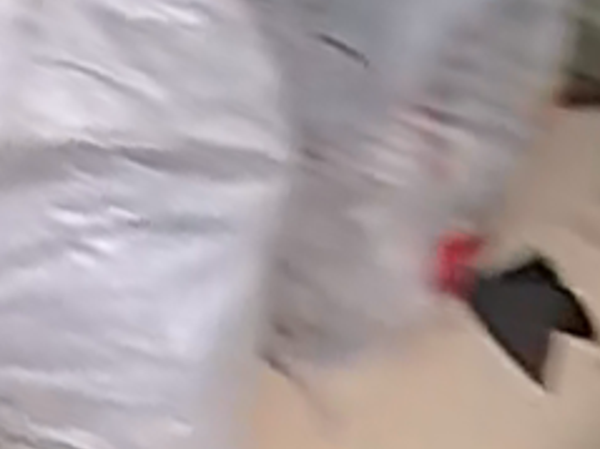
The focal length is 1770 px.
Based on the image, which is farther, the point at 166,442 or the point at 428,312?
the point at 428,312

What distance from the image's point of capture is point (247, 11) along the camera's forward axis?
1.404 meters

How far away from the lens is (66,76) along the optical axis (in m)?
1.242

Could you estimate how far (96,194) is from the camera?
4.132ft

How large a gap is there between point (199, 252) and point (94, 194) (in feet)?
0.291

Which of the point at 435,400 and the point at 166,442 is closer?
the point at 166,442

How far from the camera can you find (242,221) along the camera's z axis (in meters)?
1.306

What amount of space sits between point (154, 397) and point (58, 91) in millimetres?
233

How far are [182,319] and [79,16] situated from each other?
9.08 inches

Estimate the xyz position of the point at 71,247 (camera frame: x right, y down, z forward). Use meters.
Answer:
(-0.159, 0.015, 1.258)

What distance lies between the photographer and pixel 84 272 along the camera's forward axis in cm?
126.3

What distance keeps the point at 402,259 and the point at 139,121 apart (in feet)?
0.975

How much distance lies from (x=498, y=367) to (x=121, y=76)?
1.335 ft

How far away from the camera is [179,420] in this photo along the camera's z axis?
130.3cm

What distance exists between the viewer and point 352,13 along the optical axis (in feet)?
4.533

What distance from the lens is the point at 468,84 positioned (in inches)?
54.09

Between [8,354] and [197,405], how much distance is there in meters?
0.140

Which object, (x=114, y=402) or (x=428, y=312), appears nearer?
(x=114, y=402)

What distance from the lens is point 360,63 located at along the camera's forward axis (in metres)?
1.365

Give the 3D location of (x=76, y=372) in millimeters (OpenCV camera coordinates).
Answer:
(-157, 104, 1277)

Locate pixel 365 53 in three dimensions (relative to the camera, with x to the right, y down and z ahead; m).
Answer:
(0.050, -0.133, 1.369)
